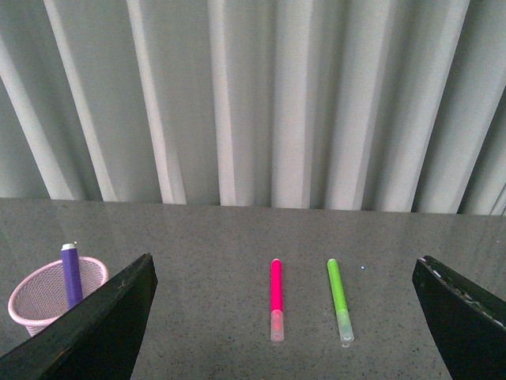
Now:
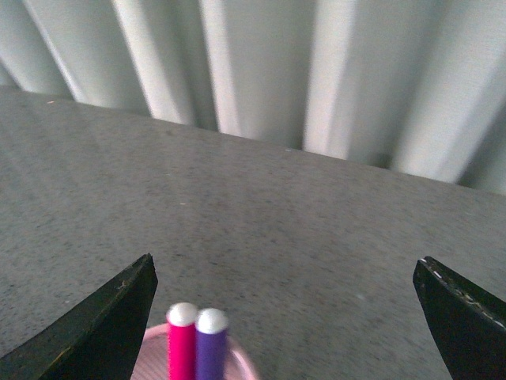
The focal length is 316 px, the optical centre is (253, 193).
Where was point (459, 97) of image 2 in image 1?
[226, 158]
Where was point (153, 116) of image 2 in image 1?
[52, 196]
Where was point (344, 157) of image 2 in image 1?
[184, 202]
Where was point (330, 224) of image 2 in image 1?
[171, 236]
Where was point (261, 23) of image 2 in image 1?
[118, 131]
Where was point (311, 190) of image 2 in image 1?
[161, 222]
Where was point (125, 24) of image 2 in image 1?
[30, 137]
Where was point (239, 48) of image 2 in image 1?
[107, 145]
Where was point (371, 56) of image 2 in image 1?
[180, 143]
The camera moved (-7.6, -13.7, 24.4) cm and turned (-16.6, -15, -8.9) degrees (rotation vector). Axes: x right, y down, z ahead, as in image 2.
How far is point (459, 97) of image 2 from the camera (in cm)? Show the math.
Match in image 1: (226, 158)
Lens distortion: small
Without the rotation = (226, 158) rotated by (16.6, 15, 8.9) degrees = (325, 60)
Shift in x = 325 - 459 = -134 px
Pixels from centre = 325 - 253 = 72 px
Depth = (focal length * move right - pixels from centre * move ahead) / shift = (316 * (-7.6) - 72 * 24.4) / (-134) = (-2401.6 - 1756.8) / (-134) = -4158.4 / (-134) = 31.0 cm
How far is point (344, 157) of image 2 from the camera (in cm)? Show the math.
Match in image 1: (184, 202)
Lens distortion: small
Without the rotation = (184, 202) rotated by (16.6, 15, 8.9) degrees = (274, 105)
Shift in x = 274 - 344 = -70 px
Pixels from centre = 274 - 253 = 21 px
Depth = (focal length * move right - pixels from centre * move ahead) / shift = (316 * (-7.6) - 21 * 24.4) / (-70) = (-2401.6 - 512.4) / (-70) = -2914 / (-70) = 41.6 cm
